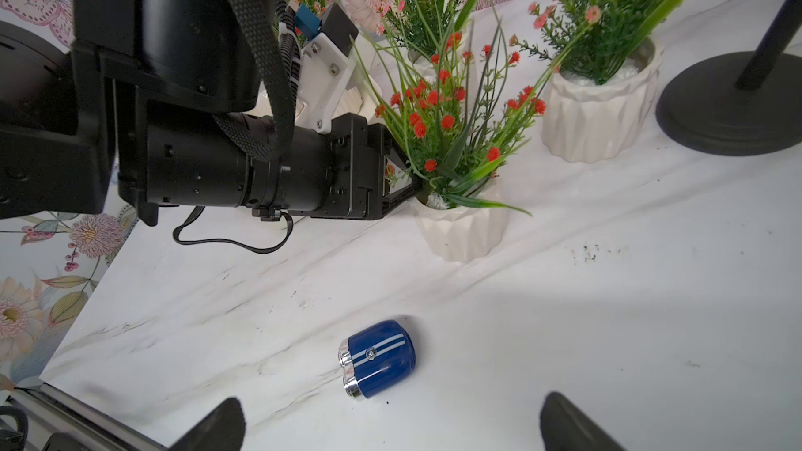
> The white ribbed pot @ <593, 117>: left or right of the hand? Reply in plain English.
Right, that's it.
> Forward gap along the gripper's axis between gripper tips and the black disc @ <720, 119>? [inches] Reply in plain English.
The black disc @ <720, 119>: 8.9 inches.
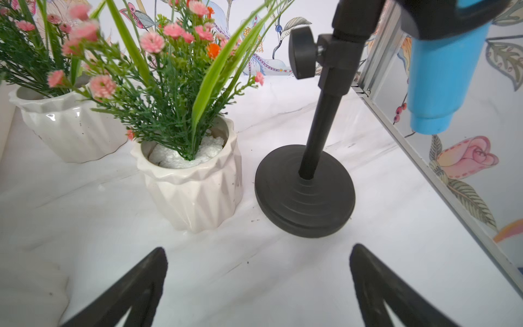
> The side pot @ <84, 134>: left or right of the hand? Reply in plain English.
Left, that's it.
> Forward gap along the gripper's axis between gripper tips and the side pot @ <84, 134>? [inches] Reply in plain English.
The side pot @ <84, 134>: 5.5 inches.
